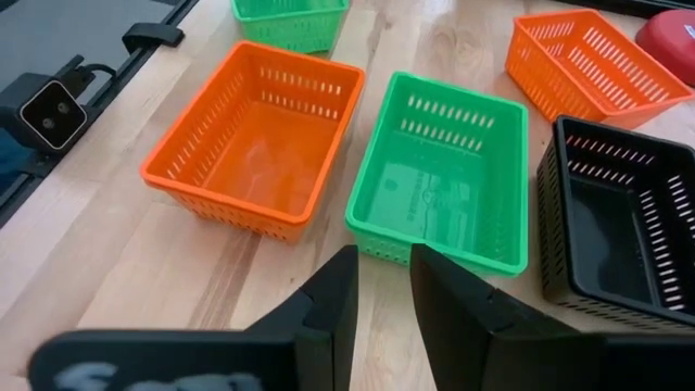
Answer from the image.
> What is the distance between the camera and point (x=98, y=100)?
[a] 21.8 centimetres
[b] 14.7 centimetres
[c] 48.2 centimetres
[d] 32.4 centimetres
[d]
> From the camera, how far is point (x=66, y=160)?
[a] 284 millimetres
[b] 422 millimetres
[a]
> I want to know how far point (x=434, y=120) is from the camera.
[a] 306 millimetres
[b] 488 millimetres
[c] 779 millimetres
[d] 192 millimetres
[a]
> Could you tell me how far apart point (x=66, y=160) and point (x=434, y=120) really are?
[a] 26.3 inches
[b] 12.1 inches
[b]
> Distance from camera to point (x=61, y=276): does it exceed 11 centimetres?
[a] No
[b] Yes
[b]
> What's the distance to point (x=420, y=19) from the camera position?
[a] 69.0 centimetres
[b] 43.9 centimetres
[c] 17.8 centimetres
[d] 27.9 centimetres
[b]
